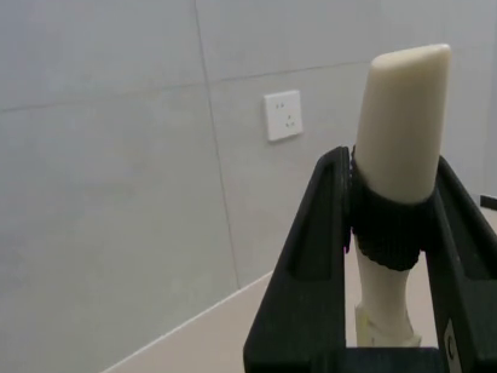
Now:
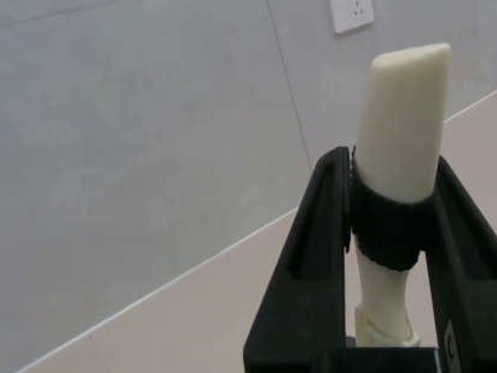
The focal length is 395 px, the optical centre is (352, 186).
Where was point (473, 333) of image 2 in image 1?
on the gripper
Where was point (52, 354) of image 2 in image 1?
out of view
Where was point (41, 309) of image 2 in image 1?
out of view
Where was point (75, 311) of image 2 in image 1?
out of view
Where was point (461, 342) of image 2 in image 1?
on the gripper
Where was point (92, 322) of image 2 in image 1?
out of view
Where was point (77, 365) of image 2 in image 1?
out of view
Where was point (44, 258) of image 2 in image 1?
out of view
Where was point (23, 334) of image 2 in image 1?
out of view
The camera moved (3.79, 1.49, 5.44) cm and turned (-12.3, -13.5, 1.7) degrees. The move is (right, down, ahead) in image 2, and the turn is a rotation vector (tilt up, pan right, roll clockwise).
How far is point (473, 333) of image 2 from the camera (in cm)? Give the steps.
Same point in image 1: it moves with the camera, so can't triangulate
Depth ≈ 6.3 cm
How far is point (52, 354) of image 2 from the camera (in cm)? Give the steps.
Same point in image 1: out of view, so can't triangulate
Depth ≈ 51.2 cm
